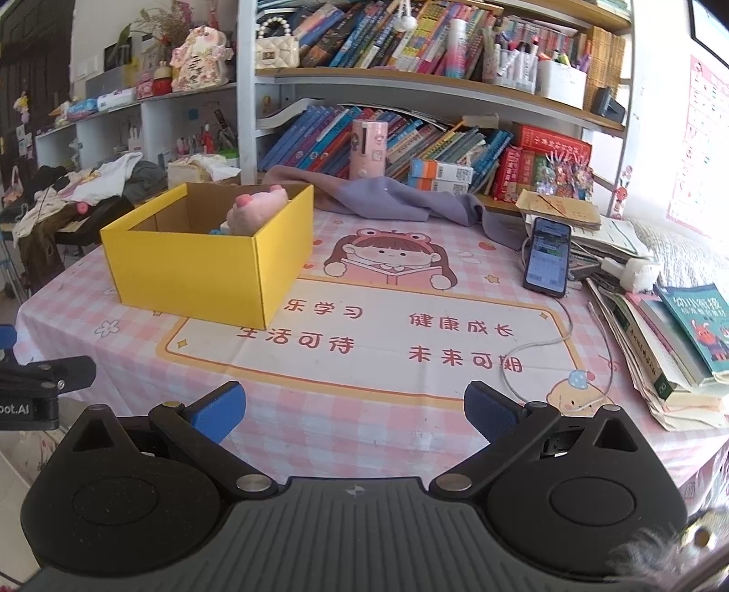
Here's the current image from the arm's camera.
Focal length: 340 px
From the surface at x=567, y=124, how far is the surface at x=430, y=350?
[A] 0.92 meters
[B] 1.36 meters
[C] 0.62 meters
A
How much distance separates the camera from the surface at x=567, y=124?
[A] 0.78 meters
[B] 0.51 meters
A
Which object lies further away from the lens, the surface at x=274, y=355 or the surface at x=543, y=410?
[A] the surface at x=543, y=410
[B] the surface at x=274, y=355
B
